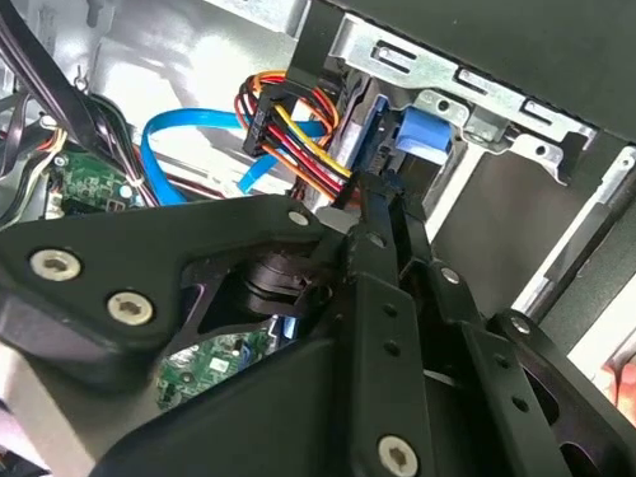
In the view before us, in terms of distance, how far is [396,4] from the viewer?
12.8cm

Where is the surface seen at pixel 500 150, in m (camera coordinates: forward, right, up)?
(0.160, 0.059, 0.028)

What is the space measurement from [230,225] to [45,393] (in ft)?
0.141

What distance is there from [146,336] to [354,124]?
0.122 metres

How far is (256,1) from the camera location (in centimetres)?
13.3

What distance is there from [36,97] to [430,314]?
168 mm

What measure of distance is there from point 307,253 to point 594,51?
9.5 centimetres

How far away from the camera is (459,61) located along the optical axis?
0.135m

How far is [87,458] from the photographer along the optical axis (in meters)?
0.062

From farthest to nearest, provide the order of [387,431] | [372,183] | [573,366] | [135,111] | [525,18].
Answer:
1. [135,111]
2. [372,183]
3. [525,18]
4. [573,366]
5. [387,431]

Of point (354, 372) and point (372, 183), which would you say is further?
point (372, 183)

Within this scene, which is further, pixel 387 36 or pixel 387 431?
pixel 387 36

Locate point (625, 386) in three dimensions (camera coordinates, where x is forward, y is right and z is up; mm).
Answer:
(394, 250, -120)

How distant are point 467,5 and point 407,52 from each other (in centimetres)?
1.9

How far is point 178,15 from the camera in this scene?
0.293 m

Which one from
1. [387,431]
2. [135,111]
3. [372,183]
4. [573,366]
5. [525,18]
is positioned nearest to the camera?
[387,431]

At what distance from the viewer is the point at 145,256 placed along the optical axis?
8.0cm

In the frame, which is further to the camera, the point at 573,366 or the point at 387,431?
the point at 573,366

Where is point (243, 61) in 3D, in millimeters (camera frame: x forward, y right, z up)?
(304, -44, 106)

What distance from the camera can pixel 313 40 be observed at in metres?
0.137

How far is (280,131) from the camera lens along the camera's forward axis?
0.166 m

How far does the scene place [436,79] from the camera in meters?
0.140

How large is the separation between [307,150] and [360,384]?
4.26 inches
